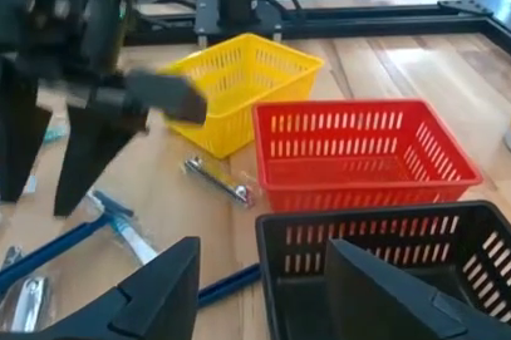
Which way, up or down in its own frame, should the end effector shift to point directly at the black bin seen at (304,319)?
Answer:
Down
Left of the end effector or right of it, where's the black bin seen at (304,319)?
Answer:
Right
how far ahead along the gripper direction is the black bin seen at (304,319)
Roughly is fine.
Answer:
~12 centimeters
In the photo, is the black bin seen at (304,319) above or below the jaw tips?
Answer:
Below
